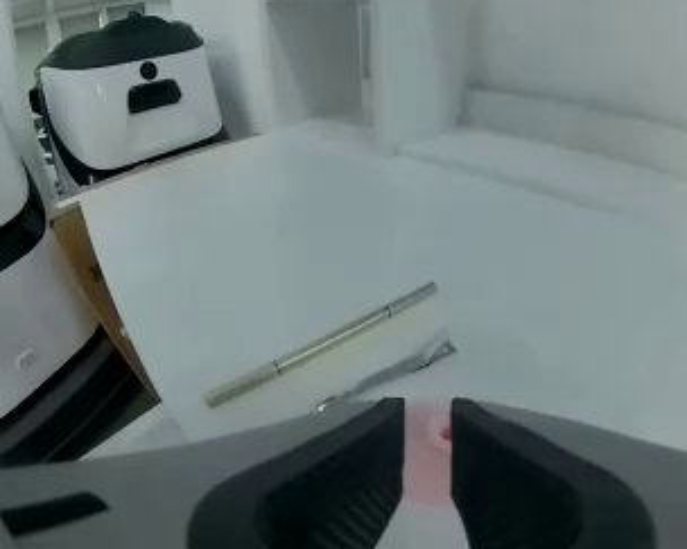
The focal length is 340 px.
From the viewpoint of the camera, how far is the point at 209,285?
267mm

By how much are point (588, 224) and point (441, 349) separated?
0.220 m

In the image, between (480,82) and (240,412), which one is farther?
(480,82)

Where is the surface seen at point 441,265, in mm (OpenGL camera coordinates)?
(76, 6, -257)

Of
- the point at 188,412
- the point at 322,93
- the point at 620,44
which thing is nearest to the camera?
the point at 188,412

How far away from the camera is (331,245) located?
0.970ft

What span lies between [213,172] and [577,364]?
1.609 ft

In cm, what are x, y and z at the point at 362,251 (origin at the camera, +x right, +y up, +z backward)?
(1.5, 1.8, -28.2)

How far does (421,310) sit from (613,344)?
12.7 cm

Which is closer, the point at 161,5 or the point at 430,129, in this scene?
the point at 430,129

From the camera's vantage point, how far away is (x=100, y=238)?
352 mm

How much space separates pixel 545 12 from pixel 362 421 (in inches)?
23.88

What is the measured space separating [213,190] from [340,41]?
44.9 centimetres

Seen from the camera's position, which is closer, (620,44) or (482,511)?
(482,511)

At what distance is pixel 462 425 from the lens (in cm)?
9.2

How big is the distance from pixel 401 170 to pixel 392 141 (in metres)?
0.073

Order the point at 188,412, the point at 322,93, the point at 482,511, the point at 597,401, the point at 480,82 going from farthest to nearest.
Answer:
the point at 322,93 > the point at 480,82 > the point at 188,412 > the point at 597,401 > the point at 482,511

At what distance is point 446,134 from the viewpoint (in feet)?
1.697

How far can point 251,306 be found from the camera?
0.798 ft

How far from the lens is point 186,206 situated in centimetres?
39.3

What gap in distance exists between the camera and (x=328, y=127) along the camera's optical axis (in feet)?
2.019

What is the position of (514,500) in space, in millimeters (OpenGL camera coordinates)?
(38, -56, -69)

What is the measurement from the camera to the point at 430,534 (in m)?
0.121
